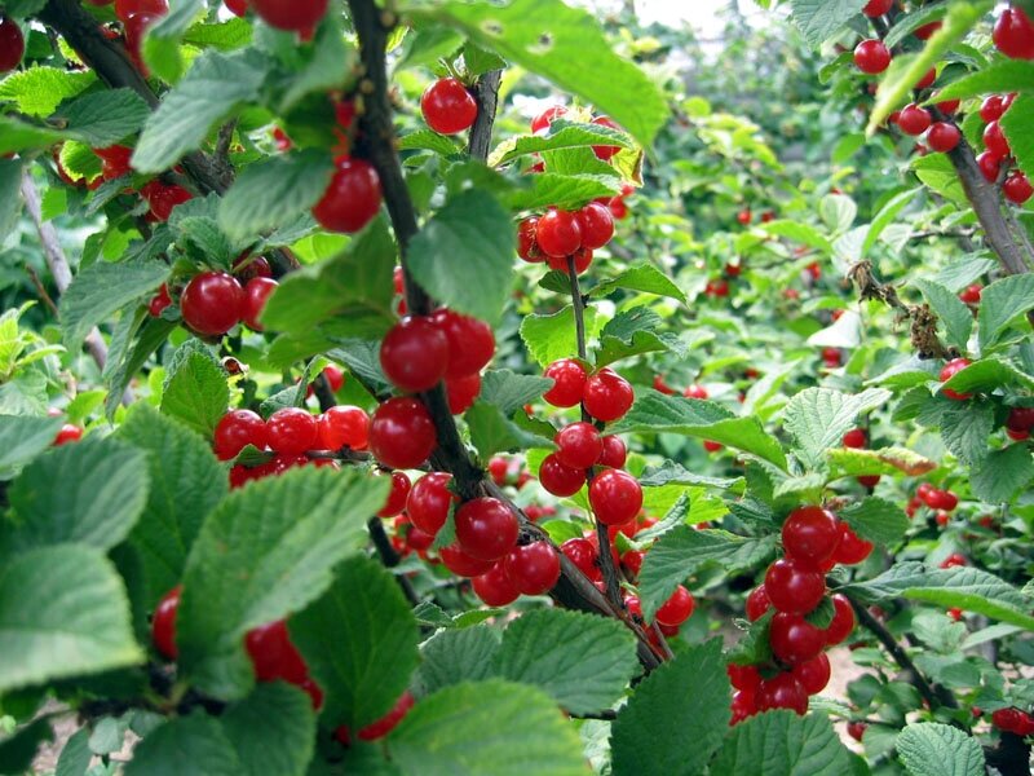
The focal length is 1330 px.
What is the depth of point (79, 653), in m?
0.17
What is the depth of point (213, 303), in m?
0.27
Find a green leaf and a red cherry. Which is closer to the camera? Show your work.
Green leaf: at (265, 564), depth ≈ 19.2 cm
Red cherry: at (414, 355), depth ≈ 21.3 cm
Compare the depths: 19.2 < 21.3
Closer to the camera: green leaf
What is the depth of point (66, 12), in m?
0.28
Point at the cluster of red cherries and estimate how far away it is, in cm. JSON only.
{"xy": [792, 612], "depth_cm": 28.6}
